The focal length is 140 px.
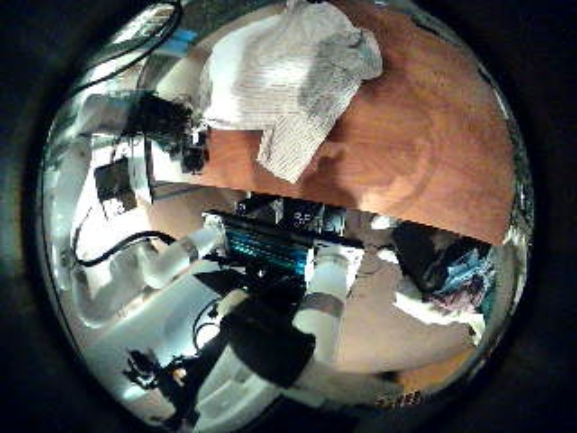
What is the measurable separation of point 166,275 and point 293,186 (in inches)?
17.02

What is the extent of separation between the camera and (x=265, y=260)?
457 millimetres

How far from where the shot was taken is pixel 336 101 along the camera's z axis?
17.2cm

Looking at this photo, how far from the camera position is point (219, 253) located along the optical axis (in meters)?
0.54

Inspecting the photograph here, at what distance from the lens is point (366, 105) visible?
0.17 metres

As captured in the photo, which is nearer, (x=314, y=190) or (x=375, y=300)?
(x=314, y=190)

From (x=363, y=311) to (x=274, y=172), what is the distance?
167.3 centimetres

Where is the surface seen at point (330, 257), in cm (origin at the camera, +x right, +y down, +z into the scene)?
(12.0, 11.2, 32.9)

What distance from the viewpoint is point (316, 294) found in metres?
0.24

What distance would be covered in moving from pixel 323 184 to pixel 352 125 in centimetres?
11.8

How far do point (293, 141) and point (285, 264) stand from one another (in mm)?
352

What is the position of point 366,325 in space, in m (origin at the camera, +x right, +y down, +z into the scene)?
(0.991, 1.346, 1.154)

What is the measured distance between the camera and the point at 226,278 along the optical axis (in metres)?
0.48

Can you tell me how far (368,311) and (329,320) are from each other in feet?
4.94

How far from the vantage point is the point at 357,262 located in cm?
30.8

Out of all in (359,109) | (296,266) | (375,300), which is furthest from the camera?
(375,300)

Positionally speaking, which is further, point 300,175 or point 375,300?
point 375,300

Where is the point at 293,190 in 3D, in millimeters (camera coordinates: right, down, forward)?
(18, -47, 276)

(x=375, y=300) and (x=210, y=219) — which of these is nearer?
(x=210, y=219)

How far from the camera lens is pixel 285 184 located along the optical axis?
0.28 metres

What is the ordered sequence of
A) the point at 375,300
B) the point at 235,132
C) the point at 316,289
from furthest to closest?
the point at 375,300 → the point at 235,132 → the point at 316,289

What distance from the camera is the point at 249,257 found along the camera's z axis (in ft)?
1.60

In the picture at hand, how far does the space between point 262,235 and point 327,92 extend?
15.57 inches
